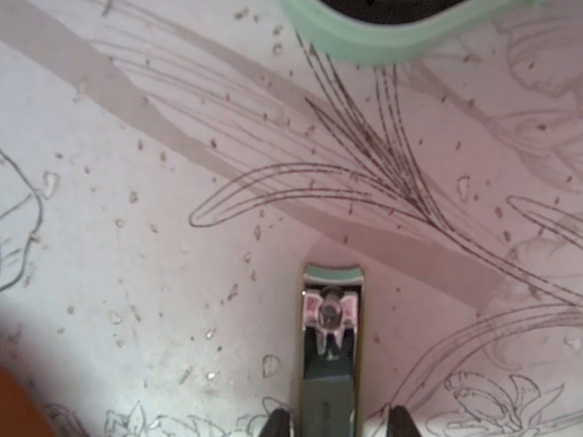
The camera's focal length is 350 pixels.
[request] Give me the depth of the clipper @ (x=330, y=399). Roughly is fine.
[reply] It's about 0.09 metres away.
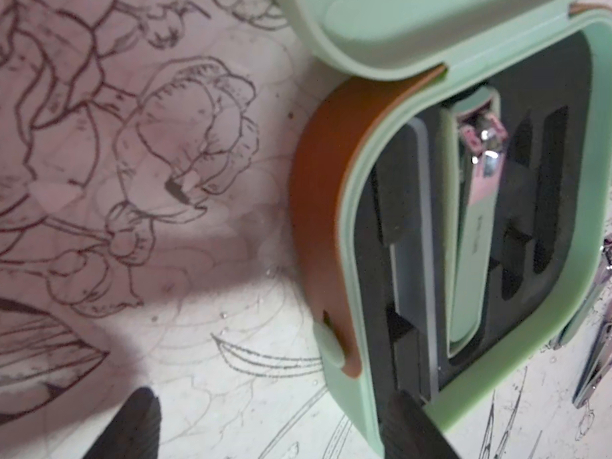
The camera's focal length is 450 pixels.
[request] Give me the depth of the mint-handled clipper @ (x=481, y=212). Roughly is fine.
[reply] It's about 0.12 metres away.
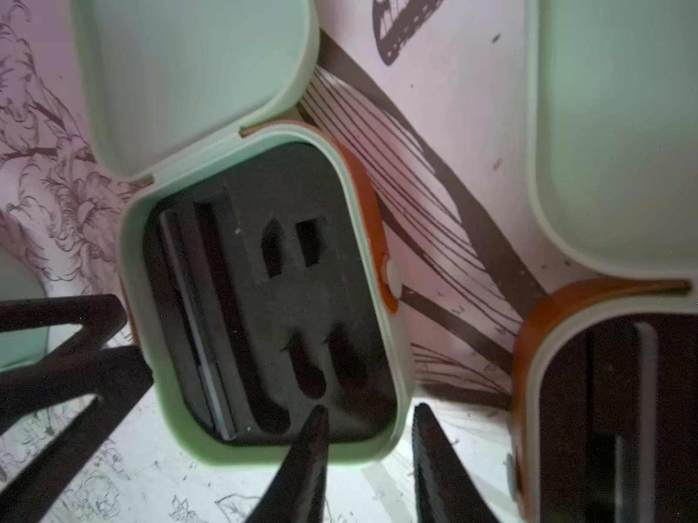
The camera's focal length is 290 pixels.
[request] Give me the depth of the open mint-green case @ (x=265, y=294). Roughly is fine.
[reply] It's about 0.11 metres away.
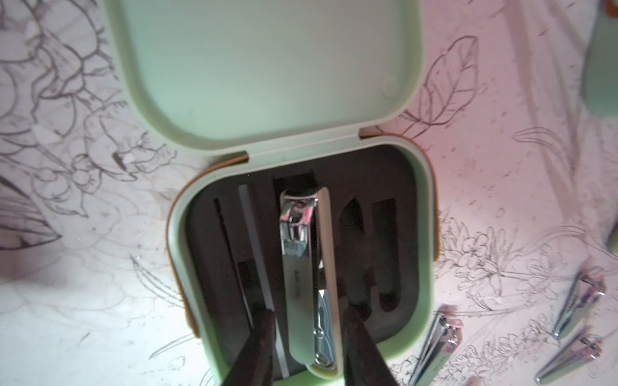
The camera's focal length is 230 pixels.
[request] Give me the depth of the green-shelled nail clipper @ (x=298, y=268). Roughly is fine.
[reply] It's about 0.09 metres away.
